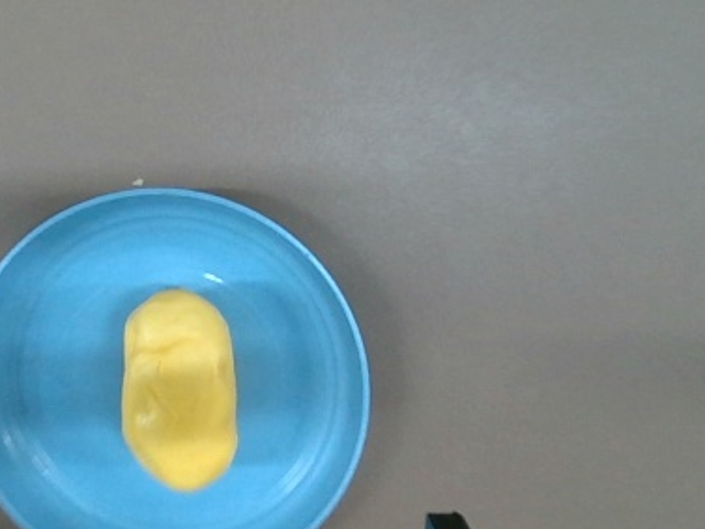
Give a pixel on a potato, and its distance along the optical axis in cm. Write 'N/A' for anything that's not in the picture.
Answer:
column 180, row 386, 30.0 centimeters
